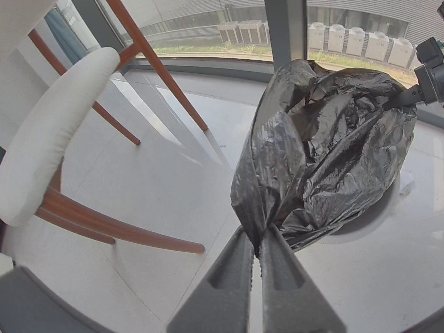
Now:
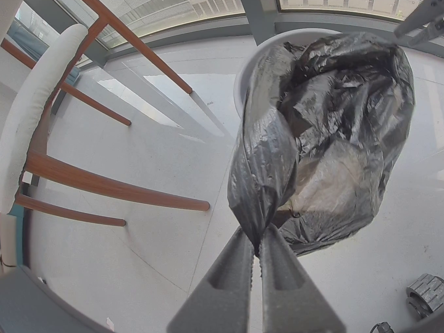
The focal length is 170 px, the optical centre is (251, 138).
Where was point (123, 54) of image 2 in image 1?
[146, 69]
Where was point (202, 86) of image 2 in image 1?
[217, 126]
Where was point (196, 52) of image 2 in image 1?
[217, 89]
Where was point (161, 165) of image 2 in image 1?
[162, 195]
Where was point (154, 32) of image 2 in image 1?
[179, 56]
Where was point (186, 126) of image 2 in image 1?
[195, 163]
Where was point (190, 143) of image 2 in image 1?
[196, 182]
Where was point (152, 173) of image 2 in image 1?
[151, 200]
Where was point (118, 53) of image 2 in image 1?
[142, 66]
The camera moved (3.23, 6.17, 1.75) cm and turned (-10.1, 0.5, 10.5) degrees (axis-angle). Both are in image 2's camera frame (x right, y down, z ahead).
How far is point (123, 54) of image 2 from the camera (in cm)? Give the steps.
Match in image 1: (146, 69)
Lens distortion: too large to triangulate
Estimated depth ~ 101.8 cm
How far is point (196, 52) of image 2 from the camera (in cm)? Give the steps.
Match in image 1: (217, 89)
Lens distortion: too large to triangulate
Estimated depth ~ 71.6 cm
